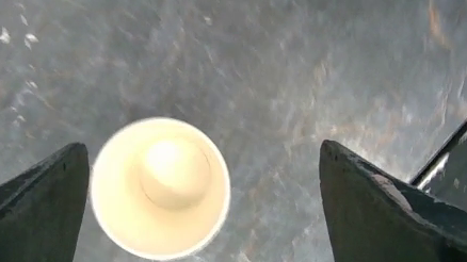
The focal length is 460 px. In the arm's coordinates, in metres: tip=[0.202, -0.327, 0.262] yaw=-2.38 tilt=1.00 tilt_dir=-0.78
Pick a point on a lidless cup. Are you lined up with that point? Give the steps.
Lidless cup: pixel (161, 187)
Going straight down, the gripper lands at: (212, 151)
Gap right in the image ≈ -0.044 m
Gap up in the image ≈ -0.030 m
Image right, in the arm's axes = (cos(yaw), sin(yaw)) = (cos(-2.38), sin(-2.38)) = (-0.724, -0.690)
Image up, in the arm's axes = (-sin(yaw), cos(yaw)) = (0.690, -0.724)
Move = gap right * image right + gap up * image up = -0.044 * (-0.724, -0.690) + (-0.030) * (0.690, -0.724) = (0.011, 0.052) m
Target = tip + move = (0.202, -0.327) + (0.011, 0.052) = (0.213, -0.275) m
Length of the move = sqrt(0.011^2 + 0.052^2) = 0.053 m
Lined up (within 0.02 m)? 0.053 >= 0.02, so no
